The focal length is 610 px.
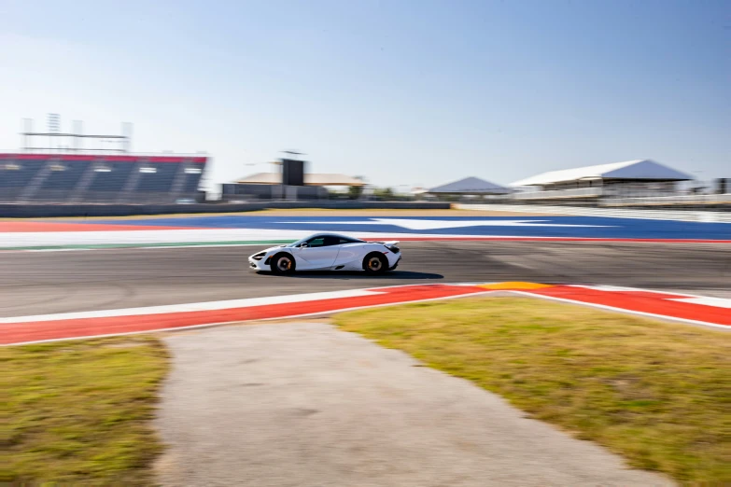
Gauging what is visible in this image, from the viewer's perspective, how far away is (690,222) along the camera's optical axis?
30406mm

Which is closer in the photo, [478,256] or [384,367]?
[384,367]

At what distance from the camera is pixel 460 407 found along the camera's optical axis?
15.4ft

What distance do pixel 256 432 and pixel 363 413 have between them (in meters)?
0.85

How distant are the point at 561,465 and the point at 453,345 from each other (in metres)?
3.10

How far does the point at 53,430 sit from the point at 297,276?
32.6 feet

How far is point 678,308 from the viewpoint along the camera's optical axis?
32.6ft

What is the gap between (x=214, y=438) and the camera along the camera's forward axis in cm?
392

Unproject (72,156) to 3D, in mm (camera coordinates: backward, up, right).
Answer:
(-61906, 8843, -29698)

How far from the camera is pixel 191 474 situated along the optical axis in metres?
3.39

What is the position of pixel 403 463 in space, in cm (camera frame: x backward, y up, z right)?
(-362, -130, 23)

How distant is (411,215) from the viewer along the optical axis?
40469 millimetres

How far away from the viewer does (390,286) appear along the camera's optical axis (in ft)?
40.9

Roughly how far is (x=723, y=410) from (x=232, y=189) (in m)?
56.9

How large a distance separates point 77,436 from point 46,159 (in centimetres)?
6468

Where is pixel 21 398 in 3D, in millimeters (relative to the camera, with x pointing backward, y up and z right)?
(-4629, -1177, -2610)

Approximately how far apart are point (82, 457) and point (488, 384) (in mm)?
3193

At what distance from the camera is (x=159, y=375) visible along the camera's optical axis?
17.8 feet

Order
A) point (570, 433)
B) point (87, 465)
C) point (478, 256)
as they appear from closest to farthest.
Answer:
point (87, 465)
point (570, 433)
point (478, 256)

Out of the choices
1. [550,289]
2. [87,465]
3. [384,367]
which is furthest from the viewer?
[550,289]

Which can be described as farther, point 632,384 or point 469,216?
point 469,216

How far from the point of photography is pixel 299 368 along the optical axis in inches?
228

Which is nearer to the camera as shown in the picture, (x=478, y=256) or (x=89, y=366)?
(x=89, y=366)
